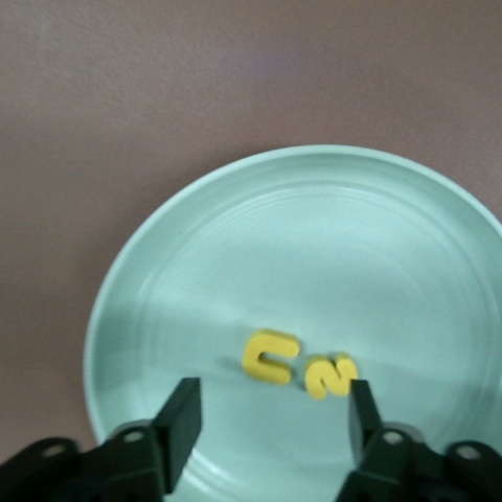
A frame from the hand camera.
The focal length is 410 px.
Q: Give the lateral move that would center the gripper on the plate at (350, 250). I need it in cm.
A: Should be 3.3 centimetres to the right.
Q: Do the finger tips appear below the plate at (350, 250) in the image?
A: Yes.
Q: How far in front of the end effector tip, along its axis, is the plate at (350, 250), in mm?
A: 29 millimetres in the pointing direction.
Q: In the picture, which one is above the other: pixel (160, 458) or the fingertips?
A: In the picture, the fingertips are above pixel (160, 458).
